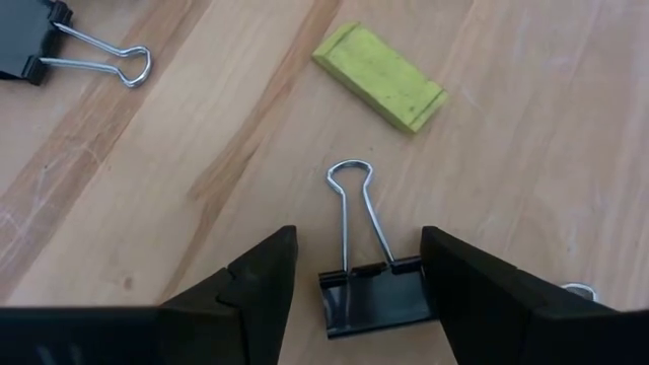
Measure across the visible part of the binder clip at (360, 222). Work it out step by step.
True span ≈ 5.6 cm
Endpoints: (349, 159), (381, 328)
Span in pixels = √((381 − 349)² + (328 − 159)²) = 172 px
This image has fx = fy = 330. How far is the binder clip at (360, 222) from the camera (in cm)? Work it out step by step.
Depth = focal length × true span ÷ span in pixels = 330 × 5.6 ÷ 172 = 10.7 cm
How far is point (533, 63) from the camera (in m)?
0.124
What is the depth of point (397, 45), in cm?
12.4
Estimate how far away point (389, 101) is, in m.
0.114
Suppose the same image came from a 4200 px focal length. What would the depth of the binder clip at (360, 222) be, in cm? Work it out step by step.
Depth = focal length × true span ÷ span in pixels = 4200 × 5.6 ÷ 172 = 136.7 cm
